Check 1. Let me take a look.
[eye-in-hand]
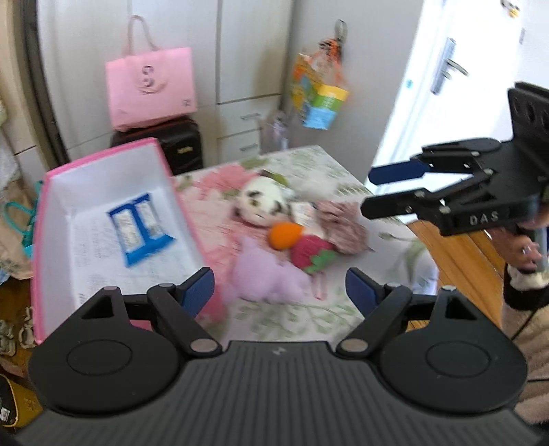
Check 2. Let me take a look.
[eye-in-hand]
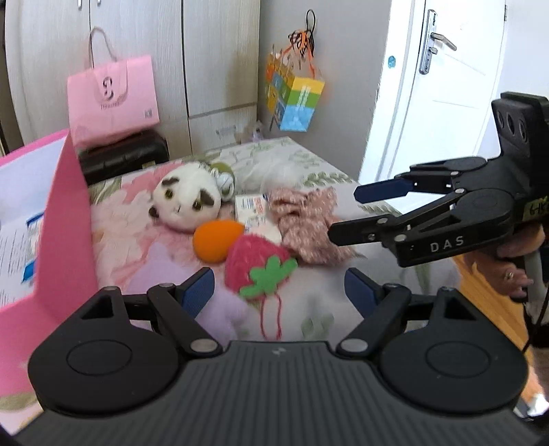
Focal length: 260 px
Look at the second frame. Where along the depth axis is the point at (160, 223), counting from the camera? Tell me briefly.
Looks like 11 in.
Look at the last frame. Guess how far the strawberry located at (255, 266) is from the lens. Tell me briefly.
Its depth is about 8 in.
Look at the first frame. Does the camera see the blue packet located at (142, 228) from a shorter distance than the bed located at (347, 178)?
yes
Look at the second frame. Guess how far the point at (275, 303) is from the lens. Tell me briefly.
Roughly 9 in.
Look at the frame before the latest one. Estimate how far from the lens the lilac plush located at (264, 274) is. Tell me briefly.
It's about 13 in away.
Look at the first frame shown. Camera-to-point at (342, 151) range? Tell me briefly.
The depth is 39 in.
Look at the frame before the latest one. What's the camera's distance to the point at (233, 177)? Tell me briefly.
Around 19 in.
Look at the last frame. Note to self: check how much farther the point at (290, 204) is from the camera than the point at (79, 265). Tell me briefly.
The gap is 3 in.
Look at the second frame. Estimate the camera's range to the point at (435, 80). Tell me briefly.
The depth is 26 in.
